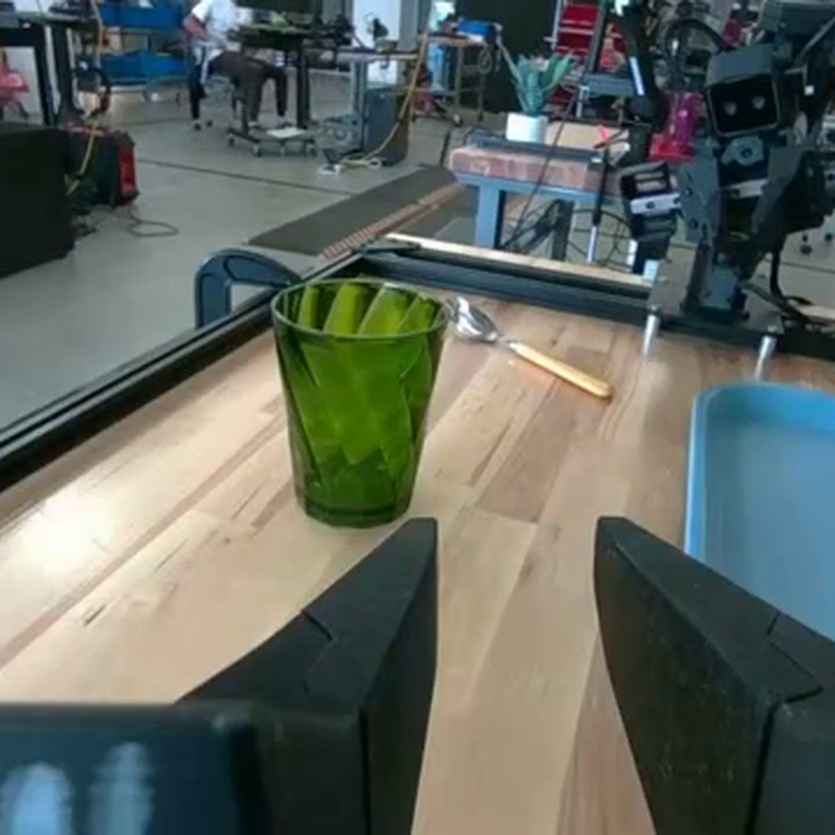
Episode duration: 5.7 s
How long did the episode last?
5.7 s
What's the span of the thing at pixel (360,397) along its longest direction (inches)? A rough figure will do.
Best guess, 5 in.
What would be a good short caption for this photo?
Robot gripper facing a tabletop in a workshop
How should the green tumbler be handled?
Grip it gently by the sides and keep it upright
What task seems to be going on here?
Clearing a table with a robot gripper
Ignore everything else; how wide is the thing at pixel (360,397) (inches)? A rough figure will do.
Around 3 in, I'd say.
